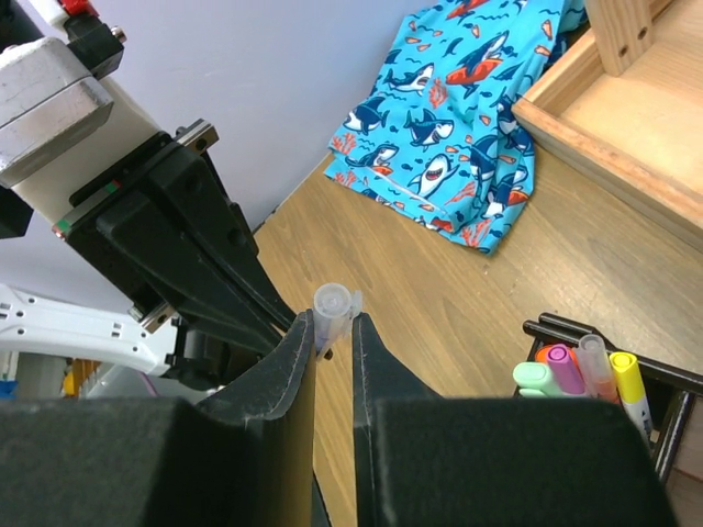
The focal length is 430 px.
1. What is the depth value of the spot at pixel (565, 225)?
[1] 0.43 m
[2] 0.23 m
1
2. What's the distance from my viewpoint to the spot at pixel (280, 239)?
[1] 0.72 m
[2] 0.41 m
1
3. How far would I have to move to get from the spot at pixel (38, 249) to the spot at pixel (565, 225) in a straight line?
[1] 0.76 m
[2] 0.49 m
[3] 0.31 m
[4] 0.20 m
1
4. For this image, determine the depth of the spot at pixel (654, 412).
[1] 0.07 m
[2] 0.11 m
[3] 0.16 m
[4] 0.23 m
4
